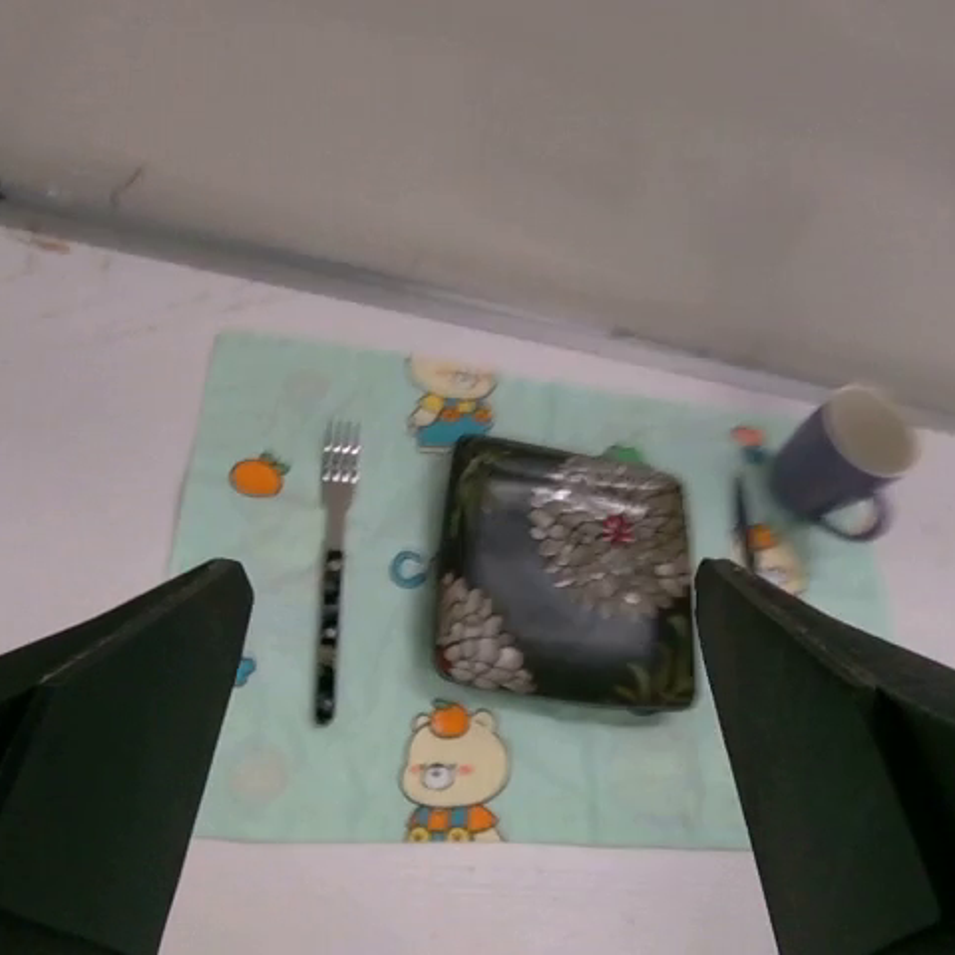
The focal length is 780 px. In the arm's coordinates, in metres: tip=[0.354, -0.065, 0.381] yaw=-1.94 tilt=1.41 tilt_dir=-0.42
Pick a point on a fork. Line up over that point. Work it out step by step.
Fork: pixel (339, 476)
Going straight down, the gripper lands at: (322, 810)
Offset right in the picture ≈ -0.011 m (as if seen from straight overhead; perspective puts the point's pixel right of the landing spot)
Offset up in the picture ≈ 0.227 m
Picture right, in the arm's axes = (cos(yaw), sin(yaw)) = (cos(-1.94), sin(-1.94)) = (-0.361, -0.933)
Picture up, in the arm's axes = (-sin(yaw), cos(yaw)) = (0.933, -0.361)
Move = offset right × picture right + offset up × picture up = -0.011 × (-0.361, -0.933) + 0.227 × (0.933, -0.361) = (0.216, -0.072) m
New position = tip + move = (0.354, -0.065) + (0.216, -0.072) = (0.570, -0.137) m
Distance to move = √(0.216² + (-0.072)²) = 0.228 m
Lined up already (within 0.02 m)? 0.228 ≥ 0.02, so no
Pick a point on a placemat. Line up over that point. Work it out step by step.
Placemat: pixel (573, 774)
Going straight down, the gripper lands at: (322, 810)
Offset right in the picture ≈ 0.162 m
Offset up in the picture ≈ 0.026 m
Picture right, in the arm's axes = (cos(yaw), sin(yaw)) = (cos(-1.94), sin(-1.94)) = (-0.361, -0.933)
Picture up, in the arm's axes = (-sin(yaw), cos(yaw)) = (0.933, -0.361)
Move = offset right × picture right + offset up × picture up = 0.162 × (-0.361, -0.933) + 0.026 × (0.933, -0.361) = (-0.034, -0.161) m
New position = tip + move = (0.354, -0.065) + (-0.034, -0.161) = (0.320, -0.226) m
Distance to move = √((-0.034)² + (-0.161)²) = 0.165 m
Lined up already (within 0.02 m)? 0.165 ≥ 0.02, so no
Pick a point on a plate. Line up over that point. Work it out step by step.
Plate: pixel (564, 568)
Going straight down, the gripper lands at: (322, 810)
Offset right in the picture ≈ 0.158 m
Offset up in the picture ≈ 0.171 m
Picture right, in the arm's axes = (cos(yaw), sin(yaw)) = (cos(-1.94), sin(-1.94)) = (-0.361, -0.933)
Picture up, in the arm's axes = (-sin(yaw), cos(yaw)) = (0.933, -0.361)
Move = offset right × picture right + offset up × picture up = 0.158 × (-0.361, -0.933) + 0.171 × (0.933, -0.361) = (0.103, -0.209) m
New position = tip + move = (0.354, -0.065) + (0.103, -0.209) = (0.457, -0.274) m
Distance to move = √(0.103² + (-0.209)²) = 0.233 m
Lined up already (within 0.02 m)? 0.233 ≥ 0.02, so no
